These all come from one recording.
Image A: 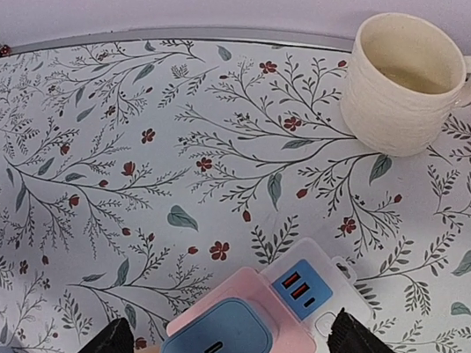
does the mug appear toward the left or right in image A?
Right.
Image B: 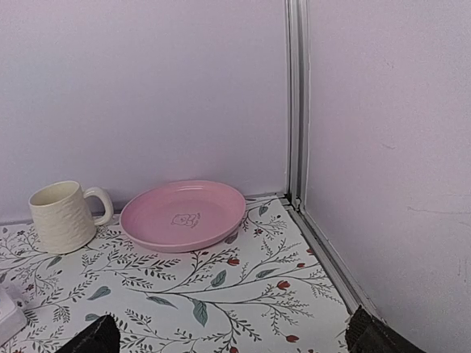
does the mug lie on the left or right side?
Left.
